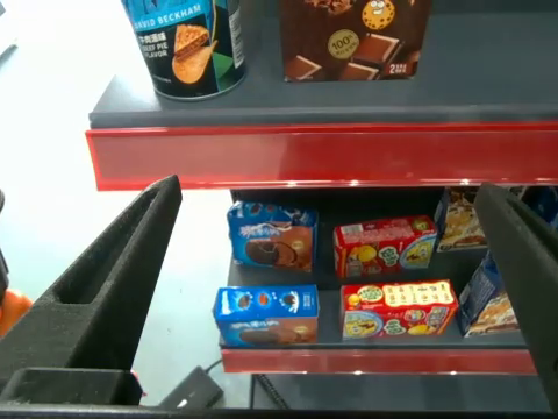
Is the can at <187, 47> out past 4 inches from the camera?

yes

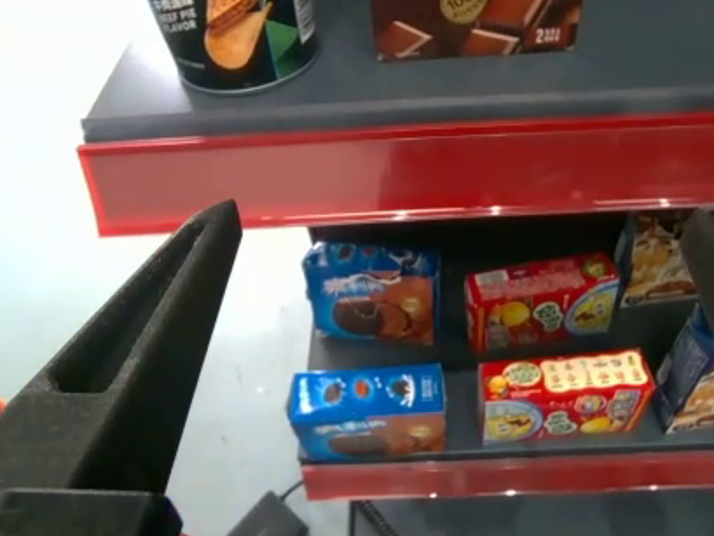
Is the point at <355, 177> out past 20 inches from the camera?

no

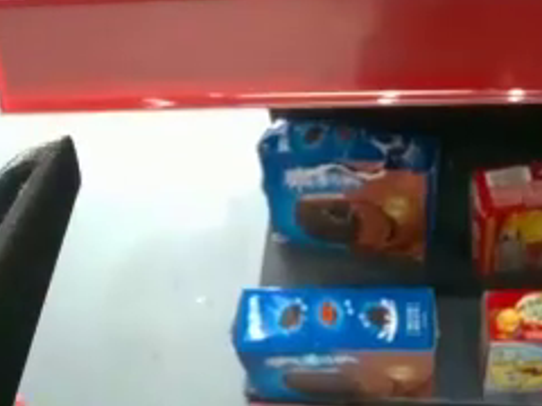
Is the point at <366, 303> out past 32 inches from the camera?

no

